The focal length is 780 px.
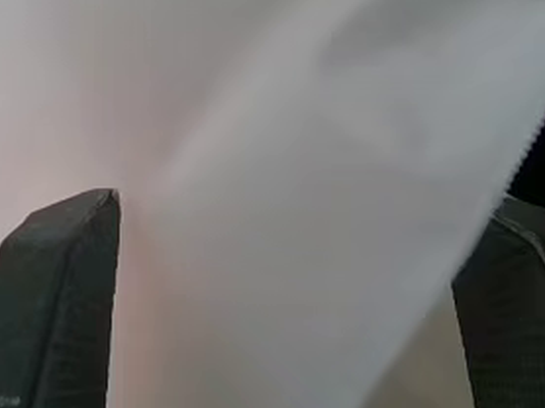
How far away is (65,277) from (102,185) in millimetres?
39

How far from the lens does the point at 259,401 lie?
8.9cm

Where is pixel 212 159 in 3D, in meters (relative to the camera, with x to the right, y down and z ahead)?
(-0.008, -0.006, 0.104)

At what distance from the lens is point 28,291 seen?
70 millimetres

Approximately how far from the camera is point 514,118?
81 millimetres

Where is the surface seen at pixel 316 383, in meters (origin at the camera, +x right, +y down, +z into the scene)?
(0.005, 0.020, 0.087)

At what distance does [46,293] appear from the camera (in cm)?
7.0

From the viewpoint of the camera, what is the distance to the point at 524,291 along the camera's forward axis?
0.078 m

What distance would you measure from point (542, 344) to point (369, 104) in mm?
31

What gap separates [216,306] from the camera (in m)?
0.095

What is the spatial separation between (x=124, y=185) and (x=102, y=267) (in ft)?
0.098

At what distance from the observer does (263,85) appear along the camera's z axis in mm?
101

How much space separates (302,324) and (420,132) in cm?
2.5

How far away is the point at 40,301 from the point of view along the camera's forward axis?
2.72 inches

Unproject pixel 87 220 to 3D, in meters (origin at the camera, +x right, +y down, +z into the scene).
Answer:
(-0.020, 0.002, 0.080)

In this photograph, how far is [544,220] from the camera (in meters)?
0.081
